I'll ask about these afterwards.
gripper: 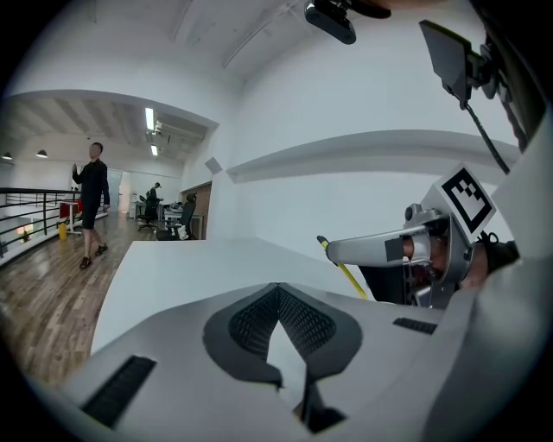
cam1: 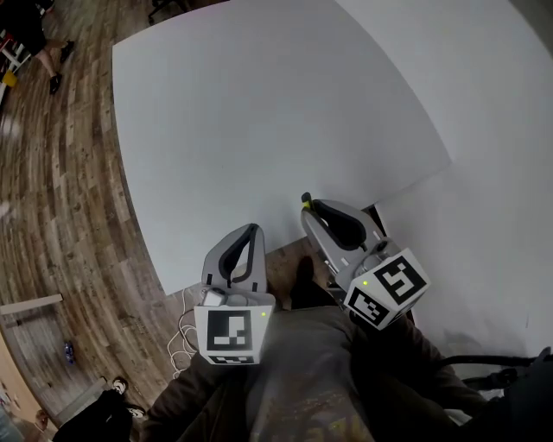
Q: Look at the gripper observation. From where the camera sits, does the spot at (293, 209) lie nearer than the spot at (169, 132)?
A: Yes.
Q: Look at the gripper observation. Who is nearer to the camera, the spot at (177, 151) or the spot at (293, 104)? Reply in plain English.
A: Pretty sure it's the spot at (293, 104).
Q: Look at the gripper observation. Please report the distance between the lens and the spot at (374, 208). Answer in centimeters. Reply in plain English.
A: The spot at (374, 208) sits about 60.5 cm away.
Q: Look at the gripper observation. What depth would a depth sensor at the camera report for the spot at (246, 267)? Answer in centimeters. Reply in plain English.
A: Roughly 60.2 cm from the viewpoint.
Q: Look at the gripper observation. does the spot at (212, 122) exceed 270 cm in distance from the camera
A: No.
